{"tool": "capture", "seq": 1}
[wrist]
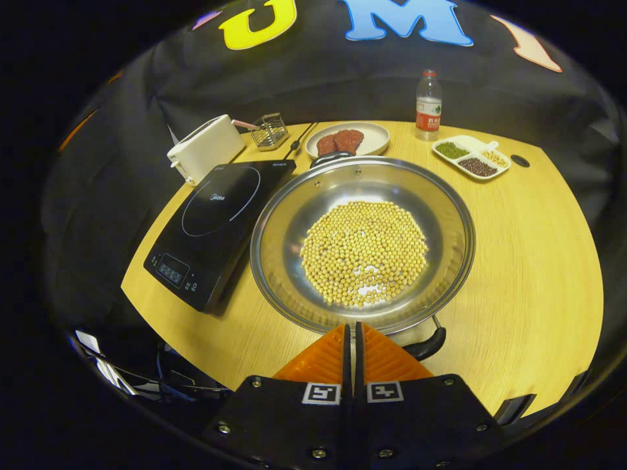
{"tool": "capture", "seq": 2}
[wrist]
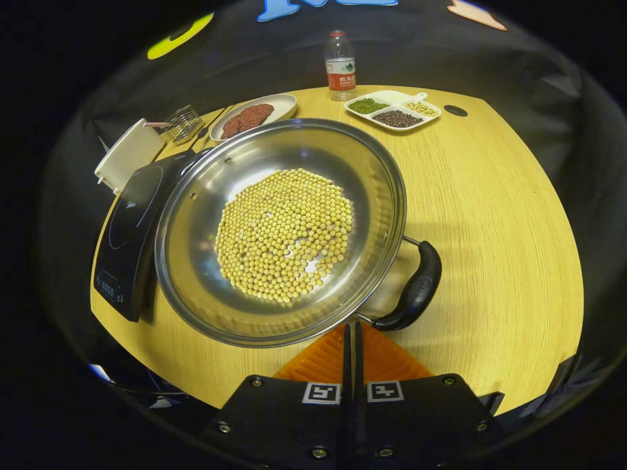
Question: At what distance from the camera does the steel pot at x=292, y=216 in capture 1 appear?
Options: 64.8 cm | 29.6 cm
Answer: 29.6 cm

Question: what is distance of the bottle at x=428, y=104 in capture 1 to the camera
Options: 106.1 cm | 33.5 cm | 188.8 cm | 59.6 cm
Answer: 33.5 cm

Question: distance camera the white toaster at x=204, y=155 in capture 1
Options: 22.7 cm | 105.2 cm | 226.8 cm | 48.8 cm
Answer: 48.8 cm

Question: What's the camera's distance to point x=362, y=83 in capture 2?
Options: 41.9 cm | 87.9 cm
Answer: 41.9 cm

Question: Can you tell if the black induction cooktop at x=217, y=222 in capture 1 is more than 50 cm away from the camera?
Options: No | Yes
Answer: No

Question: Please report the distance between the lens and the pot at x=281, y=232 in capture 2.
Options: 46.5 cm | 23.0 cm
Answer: 23.0 cm

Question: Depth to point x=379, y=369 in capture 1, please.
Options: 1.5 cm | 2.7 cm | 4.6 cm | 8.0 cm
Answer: 8.0 cm

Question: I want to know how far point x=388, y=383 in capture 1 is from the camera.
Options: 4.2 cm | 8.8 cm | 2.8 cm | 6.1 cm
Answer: 6.1 cm

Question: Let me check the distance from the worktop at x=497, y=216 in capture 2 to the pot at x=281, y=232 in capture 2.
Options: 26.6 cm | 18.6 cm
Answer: 26.6 cm

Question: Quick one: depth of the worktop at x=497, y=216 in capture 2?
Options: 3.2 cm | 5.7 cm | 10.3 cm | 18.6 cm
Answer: 18.6 cm

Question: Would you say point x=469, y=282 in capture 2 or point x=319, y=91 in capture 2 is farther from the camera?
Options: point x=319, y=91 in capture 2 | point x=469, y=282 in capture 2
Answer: point x=319, y=91 in capture 2

